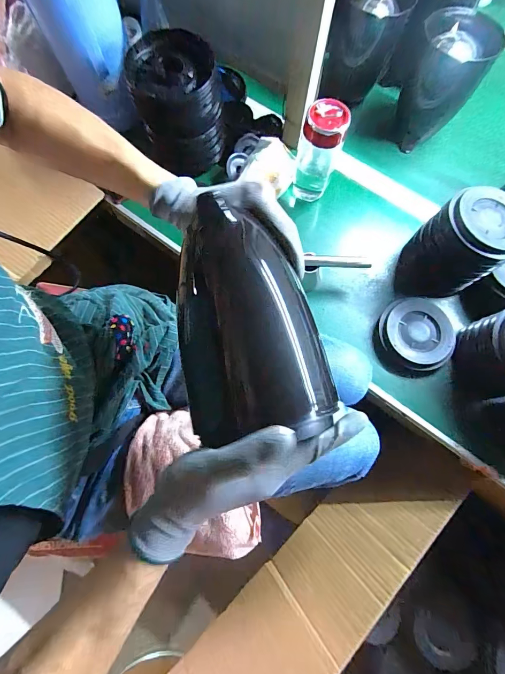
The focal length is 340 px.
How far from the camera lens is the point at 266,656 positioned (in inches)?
22.46

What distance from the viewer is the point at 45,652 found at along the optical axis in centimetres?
25.5

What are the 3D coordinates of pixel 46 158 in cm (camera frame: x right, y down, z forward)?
(-20.5, -17.8, 32.6)

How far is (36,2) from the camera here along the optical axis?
47.3 centimetres

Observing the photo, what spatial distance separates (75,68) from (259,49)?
0.403 m

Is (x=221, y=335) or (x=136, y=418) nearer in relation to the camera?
(x=221, y=335)

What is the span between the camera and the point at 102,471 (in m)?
0.459

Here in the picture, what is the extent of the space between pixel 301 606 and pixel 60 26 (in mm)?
994

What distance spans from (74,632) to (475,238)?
0.612m

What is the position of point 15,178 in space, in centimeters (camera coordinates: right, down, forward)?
(-49.1, -33.1, 68.2)

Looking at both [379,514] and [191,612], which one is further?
[191,612]

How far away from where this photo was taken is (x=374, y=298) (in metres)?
0.611

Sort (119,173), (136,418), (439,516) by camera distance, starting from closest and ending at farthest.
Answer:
1. (119,173)
2. (136,418)
3. (439,516)

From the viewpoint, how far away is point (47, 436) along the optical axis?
297mm

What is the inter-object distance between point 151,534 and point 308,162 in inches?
23.25

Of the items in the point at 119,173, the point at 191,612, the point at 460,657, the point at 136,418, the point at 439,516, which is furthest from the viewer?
the point at 191,612

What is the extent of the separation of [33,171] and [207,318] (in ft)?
1.968

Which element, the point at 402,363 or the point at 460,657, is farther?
the point at 460,657

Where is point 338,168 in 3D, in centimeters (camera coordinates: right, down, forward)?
(17.3, -34.0, 66.6)

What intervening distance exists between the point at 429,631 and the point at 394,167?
0.930m

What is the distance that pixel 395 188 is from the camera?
0.700 m

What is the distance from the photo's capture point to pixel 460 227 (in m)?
0.492

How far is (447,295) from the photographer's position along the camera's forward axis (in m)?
0.618
